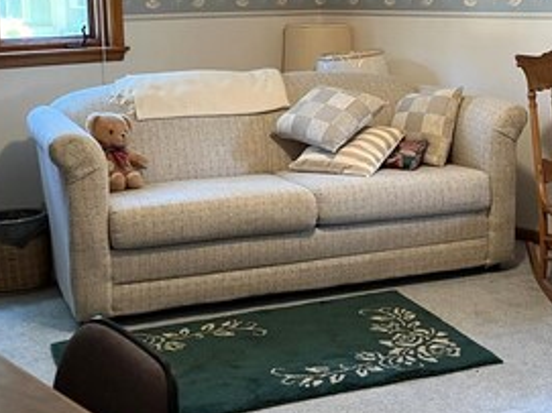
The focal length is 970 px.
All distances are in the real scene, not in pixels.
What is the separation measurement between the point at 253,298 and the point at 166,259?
45cm

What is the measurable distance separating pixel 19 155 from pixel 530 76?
2359 mm

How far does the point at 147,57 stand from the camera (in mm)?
4908

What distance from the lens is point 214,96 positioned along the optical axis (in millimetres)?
4297

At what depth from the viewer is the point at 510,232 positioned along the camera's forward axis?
4.15 meters

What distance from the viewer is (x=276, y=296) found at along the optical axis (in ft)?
13.0

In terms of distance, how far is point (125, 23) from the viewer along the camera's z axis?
480 cm

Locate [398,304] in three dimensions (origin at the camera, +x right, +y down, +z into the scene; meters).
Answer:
(0.48, 0.38, 3.79)

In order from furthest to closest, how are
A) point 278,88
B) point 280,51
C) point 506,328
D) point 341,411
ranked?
1. point 280,51
2. point 278,88
3. point 506,328
4. point 341,411

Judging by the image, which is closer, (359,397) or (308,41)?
(359,397)

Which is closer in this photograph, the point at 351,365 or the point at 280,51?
the point at 351,365

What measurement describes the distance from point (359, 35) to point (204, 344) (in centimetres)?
250

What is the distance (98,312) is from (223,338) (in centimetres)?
49

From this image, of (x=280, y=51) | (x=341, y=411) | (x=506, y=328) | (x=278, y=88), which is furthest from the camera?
(x=280, y=51)

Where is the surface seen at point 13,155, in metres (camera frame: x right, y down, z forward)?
(-1.20, -0.24, 4.58)

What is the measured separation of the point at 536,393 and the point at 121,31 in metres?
2.78

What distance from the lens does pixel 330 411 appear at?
2928mm

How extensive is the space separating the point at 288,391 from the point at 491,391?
2.09 ft

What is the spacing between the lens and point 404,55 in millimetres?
5107

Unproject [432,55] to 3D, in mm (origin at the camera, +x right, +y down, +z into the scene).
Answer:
(817, -785, 4959)

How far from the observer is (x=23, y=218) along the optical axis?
13.8 feet

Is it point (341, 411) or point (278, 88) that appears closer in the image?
point (341, 411)

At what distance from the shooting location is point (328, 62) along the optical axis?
16.2 feet
